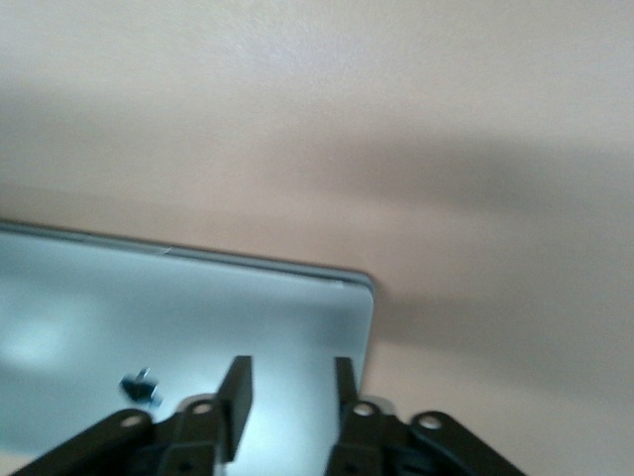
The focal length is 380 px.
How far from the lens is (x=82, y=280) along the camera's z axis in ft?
0.802

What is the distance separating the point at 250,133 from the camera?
0.676 ft

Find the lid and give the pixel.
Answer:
[178, 317]

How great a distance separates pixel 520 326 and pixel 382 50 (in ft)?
0.573

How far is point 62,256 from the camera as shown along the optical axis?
24.1 cm

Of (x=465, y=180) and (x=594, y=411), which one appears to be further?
(x=594, y=411)

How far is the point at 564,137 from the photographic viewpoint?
188mm

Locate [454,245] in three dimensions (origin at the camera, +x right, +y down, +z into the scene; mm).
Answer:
(75, 3, 215)

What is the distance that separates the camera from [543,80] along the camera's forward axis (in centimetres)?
18.0

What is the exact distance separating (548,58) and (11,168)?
30.2cm

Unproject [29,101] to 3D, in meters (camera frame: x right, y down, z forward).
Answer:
(-0.165, -0.078, 0.215)

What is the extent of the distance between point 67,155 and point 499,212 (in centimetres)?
24.8

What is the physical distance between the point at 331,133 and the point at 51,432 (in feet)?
1.040

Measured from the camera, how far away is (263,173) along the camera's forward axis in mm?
213

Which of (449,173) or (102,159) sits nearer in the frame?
(449,173)

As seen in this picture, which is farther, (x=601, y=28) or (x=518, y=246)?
(x=518, y=246)

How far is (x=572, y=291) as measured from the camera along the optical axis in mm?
216

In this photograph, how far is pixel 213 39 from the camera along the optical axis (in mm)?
191
